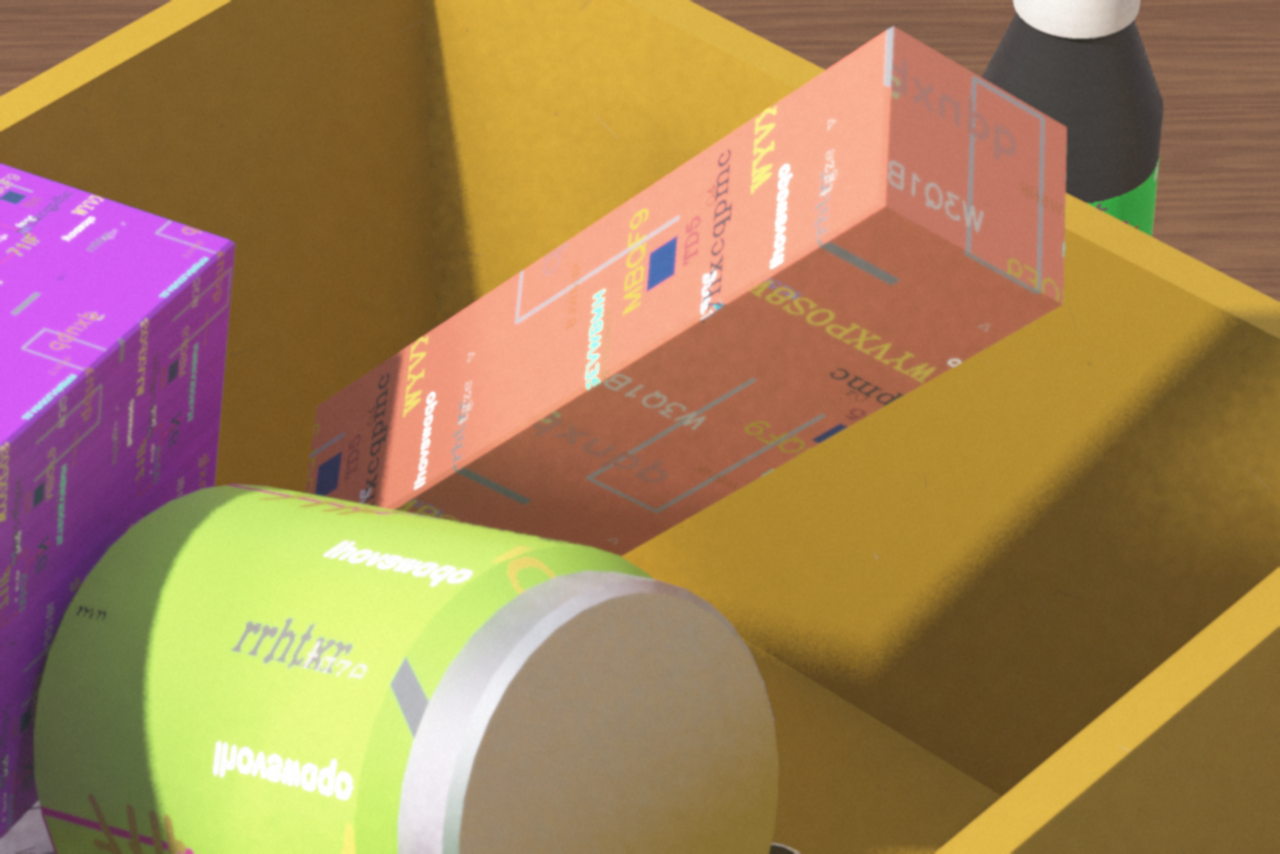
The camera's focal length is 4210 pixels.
What's the 3D distance the box at (x=723, y=313) to the point at (x=154, y=844)?
[A] 1.8 inches [B] 5.5 inches [C] 3.1 inches
[B] 5.5 inches
The point at (x=1139, y=360) is less than 50 inches from camera, true?
[A] Yes [B] No
[A] Yes
Between the point at (x=1139, y=360) and the point at (x=898, y=455), what's the distance?
[A] 2.1 inches [B] 1.4 inches [C] 3.4 inches [D] 5.4 inches
[C] 3.4 inches
Please tell me whether the point at (x=1038, y=756) or the box at (x=723, y=313) is farther from the camera.
[A] the box at (x=723, y=313) [B] the point at (x=1038, y=756)
[B] the point at (x=1038, y=756)
please estimate depth for the point at (x=361, y=87)
[A] 8.4 inches [B] 18.0 inches [C] 38.4 inches [D] 4.0 inches
[C] 38.4 inches
If I'm looking through this camera, how far away is the point at (x=349, y=462)?
[A] 33.2 inches [B] 60.5 inches [C] 110.2 inches
[A] 33.2 inches
what depth is the point at (x=898, y=455) at
[A] 25.6 inches [B] 36.9 inches
[B] 36.9 inches
